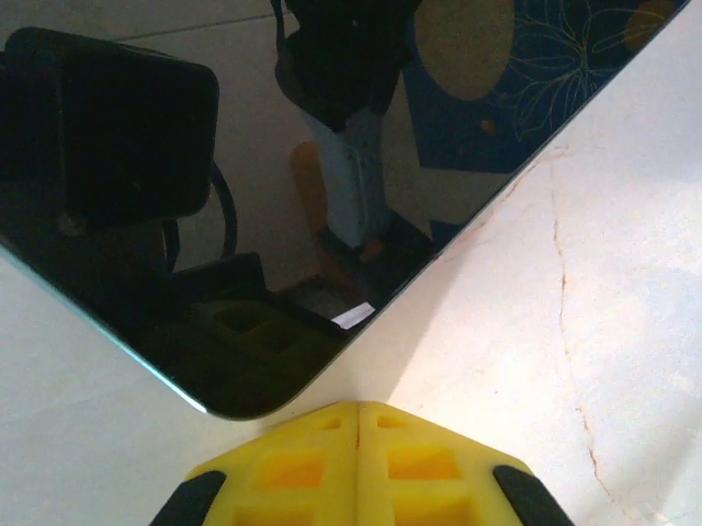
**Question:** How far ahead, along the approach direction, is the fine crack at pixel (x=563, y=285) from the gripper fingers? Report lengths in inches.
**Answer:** 1.2 inches

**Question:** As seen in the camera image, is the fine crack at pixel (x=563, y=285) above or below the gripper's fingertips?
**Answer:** above

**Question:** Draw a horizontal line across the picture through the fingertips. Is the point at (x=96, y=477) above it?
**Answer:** no

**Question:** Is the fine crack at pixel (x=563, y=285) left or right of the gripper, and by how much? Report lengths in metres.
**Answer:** 0.055 metres to the right

